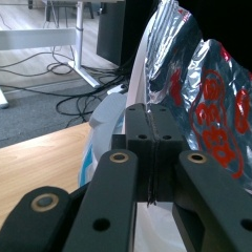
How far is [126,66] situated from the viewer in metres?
2.103

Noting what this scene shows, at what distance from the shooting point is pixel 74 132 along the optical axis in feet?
1.950

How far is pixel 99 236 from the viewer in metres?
0.049

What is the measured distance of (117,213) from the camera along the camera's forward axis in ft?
0.179

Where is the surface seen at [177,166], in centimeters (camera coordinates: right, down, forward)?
(1.8, 1.4, 7.8)

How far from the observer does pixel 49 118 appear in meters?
1.619

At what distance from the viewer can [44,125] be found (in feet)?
5.070

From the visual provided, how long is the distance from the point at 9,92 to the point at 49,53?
851mm

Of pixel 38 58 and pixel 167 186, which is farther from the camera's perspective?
pixel 38 58

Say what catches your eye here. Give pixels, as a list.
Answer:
- foil wrapper (223, 121)

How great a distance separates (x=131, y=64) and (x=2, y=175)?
5.755 ft

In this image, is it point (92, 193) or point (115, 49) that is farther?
point (115, 49)

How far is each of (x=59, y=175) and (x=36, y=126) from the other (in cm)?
114.2

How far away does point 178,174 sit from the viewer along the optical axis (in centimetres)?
7.7

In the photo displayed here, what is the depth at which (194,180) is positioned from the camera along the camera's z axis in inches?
2.62

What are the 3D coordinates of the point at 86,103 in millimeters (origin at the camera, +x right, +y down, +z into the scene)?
(-314, -181, 1832)

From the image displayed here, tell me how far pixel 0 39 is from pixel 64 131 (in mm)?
1488
